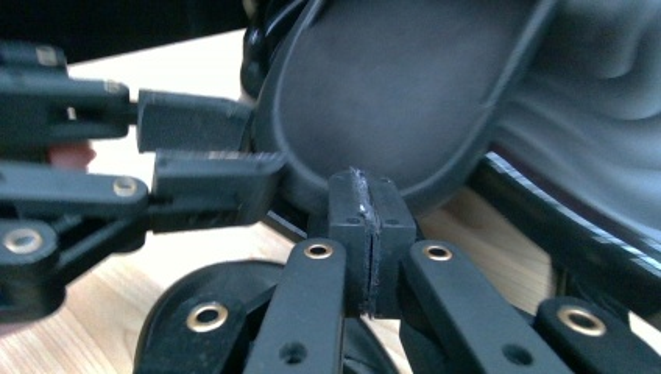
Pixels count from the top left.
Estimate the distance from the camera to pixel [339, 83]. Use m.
0.160

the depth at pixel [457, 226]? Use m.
0.277

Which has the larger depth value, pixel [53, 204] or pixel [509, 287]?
pixel [509, 287]

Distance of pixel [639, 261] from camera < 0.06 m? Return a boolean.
False

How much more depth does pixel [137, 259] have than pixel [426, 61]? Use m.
0.053

